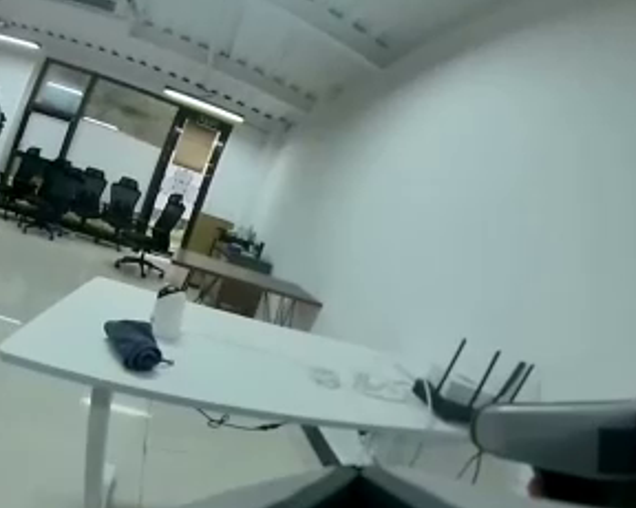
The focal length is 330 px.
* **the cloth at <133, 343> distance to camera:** 517 millimetres
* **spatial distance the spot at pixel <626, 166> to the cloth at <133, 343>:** 1339 millimetres
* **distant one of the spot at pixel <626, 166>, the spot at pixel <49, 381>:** the spot at pixel <49, 381>
